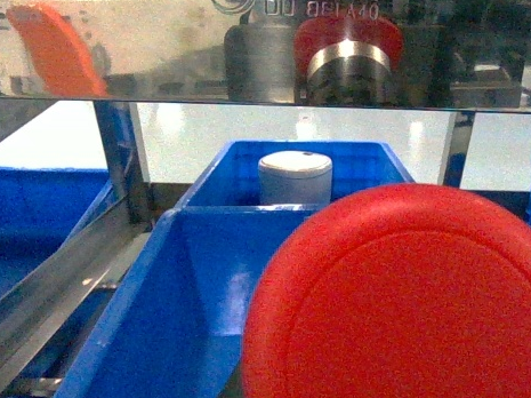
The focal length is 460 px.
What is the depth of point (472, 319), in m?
0.062
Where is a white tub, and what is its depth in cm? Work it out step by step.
Location: (295, 176)
Opposite edges: (259, 177), (331, 177)
Span in pixels = 331 - 259 = 72 px
Physical span: about 13.4 cm
Distance from the camera = focal length * physical span / span in pixels = 460 * 13.4 / 72 = 85.6 cm
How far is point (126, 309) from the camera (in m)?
0.343
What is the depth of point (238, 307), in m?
0.574
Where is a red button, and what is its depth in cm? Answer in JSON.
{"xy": [419, 332], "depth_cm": 6.1}
